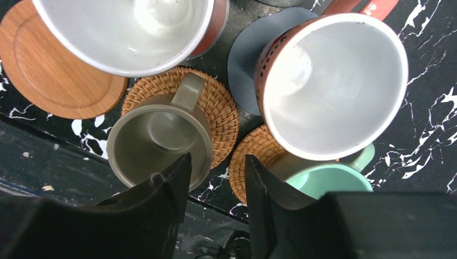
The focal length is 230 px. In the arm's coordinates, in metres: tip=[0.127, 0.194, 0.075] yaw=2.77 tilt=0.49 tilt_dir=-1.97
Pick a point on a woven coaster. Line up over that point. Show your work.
Woven coaster: pixel (216, 102)
Spot straight below the gripper: (217, 127)
Offset right in the picture ≈ 0.000 m
Offset up in the picture ≈ 0.022 m
Picture right, in the arm's axes = (cos(yaw), sin(yaw)) = (cos(2.77), sin(2.77)) = (-0.932, 0.363)
Picture up, in the arm's axes = (-sin(yaw), cos(yaw)) = (-0.363, -0.932)
Move = offset right · picture right + offset up · picture up = 0.000 · (-0.932, 0.363) + 0.022 · (-0.363, -0.932) = (-0.008, -0.021) m
Goal = tip + move = (0.127, 0.194) + (-0.008, -0.021) = (0.119, 0.173) m
Distance to move = √((-0.008)² + (-0.021)²) = 0.022 m
Lined up before the move (within 0.02 m)? 0.022 ≥ 0.02, so no
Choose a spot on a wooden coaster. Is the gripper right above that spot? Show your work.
Wooden coaster: pixel (76, 91)
Spot straight below the gripper: (217, 127)
Offset right in the picture ≈ -0.111 m
Offset up in the picture ≈ 0.033 m
Picture right, in the arm's axes = (cos(yaw), sin(yaw)) = (cos(2.77), sin(2.77)) = (-0.932, 0.363)
Picture up, in the arm's axes = (-sin(yaw), cos(yaw)) = (-0.363, -0.932)
Move = offset right · picture right + offset up · picture up = -0.111 · (-0.932, 0.363) + 0.033 · (-0.363, -0.932) = (0.091, -0.071) m
Goal = tip + move = (0.127, 0.194) + (0.091, -0.071) = (0.218, 0.123) m
Distance to move = √(0.091² + (-0.071)²) = 0.115 m
Lined up (within 0.02 m)? 0.115 ≥ 0.02, so no
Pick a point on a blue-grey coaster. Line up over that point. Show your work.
Blue-grey coaster: pixel (267, 28)
Spot straight below the gripper: (217, 127)
Offset right in the picture ≈ 0.039 m
Offset up in the picture ≈ 0.079 m
Picture right, in the arm's axes = (cos(yaw), sin(yaw)) = (cos(2.77), sin(2.77)) = (-0.932, 0.363)
Picture up, in the arm's axes = (-sin(yaw), cos(yaw)) = (-0.363, -0.932)
Move = offset right · picture right + offset up · picture up = 0.039 · (-0.932, 0.363) + 0.079 · (-0.363, -0.932) = (-0.065, -0.059) m
Goal = tip + move = (0.127, 0.194) + (-0.065, -0.059) = (0.062, 0.135) m
Distance to move = √((-0.065)² + (-0.059)²) = 0.088 m
Lined up before the move (within 0.02 m)? 0.088 ≥ 0.02, so no
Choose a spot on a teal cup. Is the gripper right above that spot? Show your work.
Teal cup: pixel (316, 177)
Spot straight below the gripper: (217, 127)
Offset right in the picture ≈ 0.090 m
Offset up in the picture ≈ -0.047 m
Picture right, in the arm's axes = (cos(yaw), sin(yaw)) = (cos(2.77), sin(2.77)) = (-0.932, 0.363)
Picture up, in the arm's axes = (-sin(yaw), cos(yaw)) = (-0.363, -0.932)
Move = offset right · picture right + offset up · picture up = 0.090 · (-0.932, 0.363) + (-0.047) · (-0.363, -0.932) = (-0.067, 0.076) m
Goal = tip + move = (0.127, 0.194) + (-0.067, 0.076) = (0.060, 0.270) m
Distance to move = √((-0.067)² + 0.076²) = 0.101 m
Lined up (within 0.02 m)? 0.101 ≥ 0.02, so no
